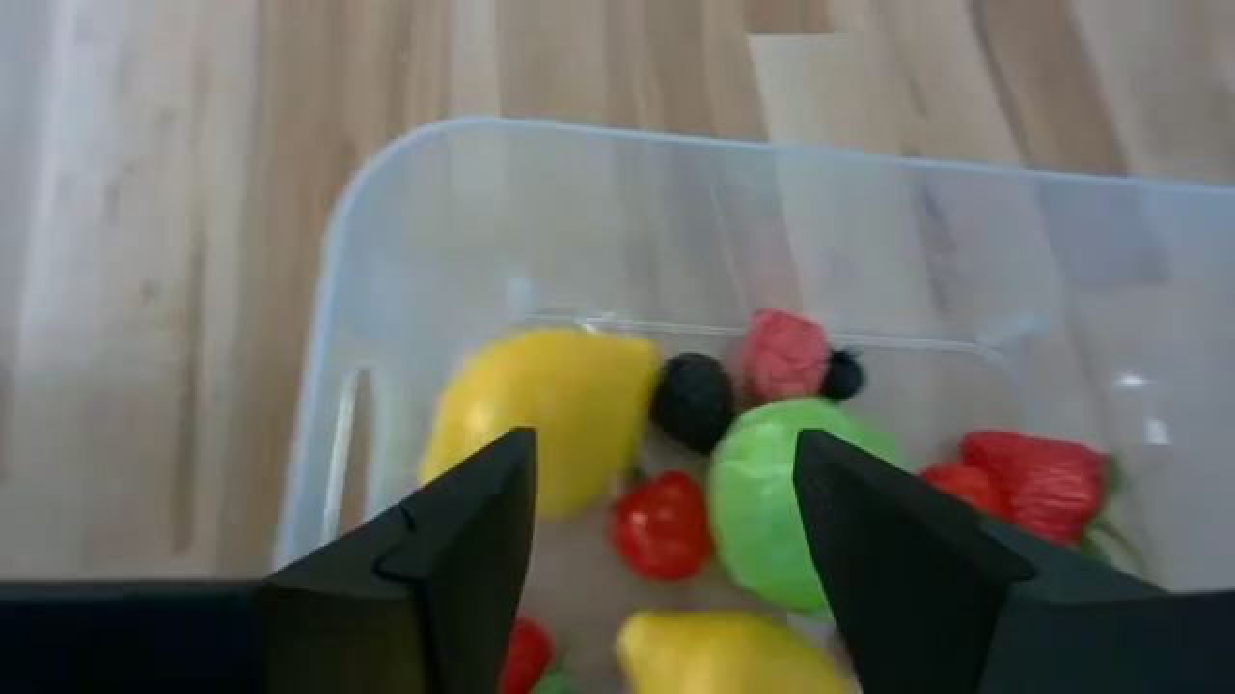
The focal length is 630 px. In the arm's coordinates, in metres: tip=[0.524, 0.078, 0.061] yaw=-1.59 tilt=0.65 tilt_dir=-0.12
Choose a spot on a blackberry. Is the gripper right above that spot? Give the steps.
Blackberry: pixel (691, 401)
Spot straight below the gripper: (651, 485)
Error right in the picture ≈ 0.011 m
Error up in the picture ≈ 0.021 m
Picture right, in the arm's axes = (cos(yaw), sin(yaw)) = (cos(-1.59), sin(-1.59)) = (-0.019, -1.000)
Picture up, in the arm's axes = (-sin(yaw), cos(yaw)) = (1.000, -0.019)
Move = error right · picture right + error up · picture up = 0.011 · (-0.019, -1.000) + 0.021 · (1.000, -0.019) = (0.021, -0.011) m
Goal = tip + move = (0.524, 0.078) + (0.021, -0.011) = (0.545, 0.067) m
Distance to move = √(0.021² + (-0.011)²) = 0.024 m
Lined up (within 0.02 m)? 0.024 ≥ 0.02, so no
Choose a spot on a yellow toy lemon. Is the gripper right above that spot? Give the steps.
Yellow toy lemon: pixel (554, 378)
Spot straight below the gripper: (651, 485)
Error right in the picture ≈ -0.023 m
Error up in the picture ≈ 0.020 m
Picture right, in the arm's axes = (cos(yaw), sin(yaw)) = (cos(-1.59), sin(-1.59)) = (-0.019, -1.000)
Picture up, in the arm's axes = (-sin(yaw), cos(yaw)) = (1.000, -0.019)
Move = error right · picture right + error up · picture up = -0.023 · (-0.019, -1.000) + 0.020 · (1.000, -0.019) = (0.020, 0.023) m
Goal = tip + move = (0.524, 0.078) + (0.020, 0.023) = (0.544, 0.101) m
Distance to move = √(0.020² + 0.023²) = 0.030 m
Lined up (within 0.02 m)? 0.030 ≥ 0.02, so no
